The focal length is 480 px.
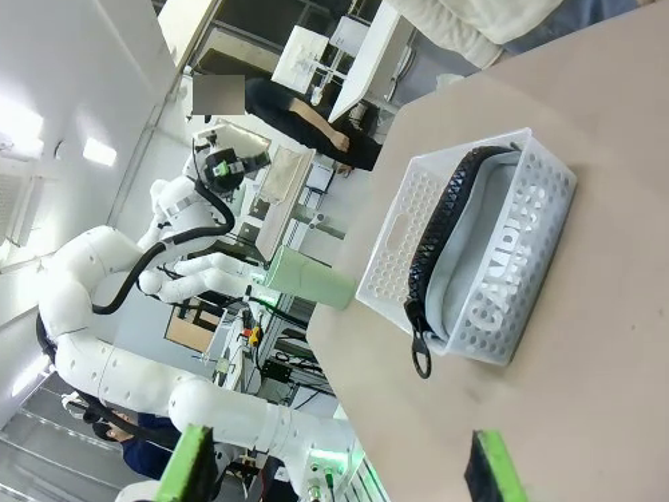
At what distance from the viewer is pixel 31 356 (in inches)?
163.31

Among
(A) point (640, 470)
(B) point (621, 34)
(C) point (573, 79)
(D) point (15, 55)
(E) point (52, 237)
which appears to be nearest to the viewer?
(A) point (640, 470)

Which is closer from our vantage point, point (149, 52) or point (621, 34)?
point (621, 34)

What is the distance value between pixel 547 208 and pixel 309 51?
530.1 centimetres

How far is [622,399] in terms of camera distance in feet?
0.91

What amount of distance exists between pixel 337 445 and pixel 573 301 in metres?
0.70

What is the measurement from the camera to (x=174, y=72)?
5445mm

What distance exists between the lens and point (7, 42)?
2.12 meters

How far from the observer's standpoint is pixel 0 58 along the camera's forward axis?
2.13m

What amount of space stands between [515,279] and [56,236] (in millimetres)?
4537

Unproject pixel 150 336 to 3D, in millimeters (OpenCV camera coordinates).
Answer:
(-1905, 872, 4707)

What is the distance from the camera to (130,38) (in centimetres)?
382.3

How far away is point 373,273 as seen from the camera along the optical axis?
0.66m

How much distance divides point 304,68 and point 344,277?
4804 mm

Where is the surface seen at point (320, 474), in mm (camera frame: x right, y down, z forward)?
(-26, 458, 921)

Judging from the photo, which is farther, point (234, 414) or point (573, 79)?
point (234, 414)

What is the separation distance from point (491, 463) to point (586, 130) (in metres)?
0.40

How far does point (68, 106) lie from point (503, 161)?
3.78 metres

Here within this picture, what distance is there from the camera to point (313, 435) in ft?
3.06

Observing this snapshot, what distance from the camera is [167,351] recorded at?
473.8cm

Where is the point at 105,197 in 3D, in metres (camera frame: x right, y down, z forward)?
(-2.535, -0.628, 4.943)

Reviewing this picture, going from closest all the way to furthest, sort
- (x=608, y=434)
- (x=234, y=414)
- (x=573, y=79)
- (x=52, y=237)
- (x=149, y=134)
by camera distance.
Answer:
1. (x=608, y=434)
2. (x=573, y=79)
3. (x=234, y=414)
4. (x=52, y=237)
5. (x=149, y=134)

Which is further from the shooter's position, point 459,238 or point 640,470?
point 459,238
